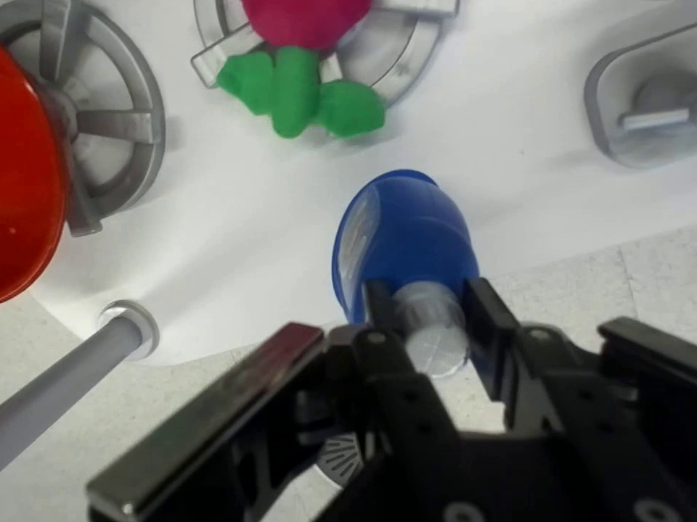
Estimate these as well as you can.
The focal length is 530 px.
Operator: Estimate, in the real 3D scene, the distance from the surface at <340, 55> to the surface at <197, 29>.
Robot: around 8.3 centimeters
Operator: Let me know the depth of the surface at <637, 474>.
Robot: around 7.6 centimeters
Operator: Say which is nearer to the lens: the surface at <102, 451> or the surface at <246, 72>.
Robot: the surface at <246, 72>
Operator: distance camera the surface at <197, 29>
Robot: around 29.2 centimeters
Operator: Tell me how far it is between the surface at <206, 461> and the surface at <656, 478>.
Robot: around 6.8 centimeters
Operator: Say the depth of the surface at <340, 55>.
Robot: around 27.8 centimeters
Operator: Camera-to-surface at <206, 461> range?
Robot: around 8.7 centimeters
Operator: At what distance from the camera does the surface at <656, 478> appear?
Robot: around 7.6 centimeters
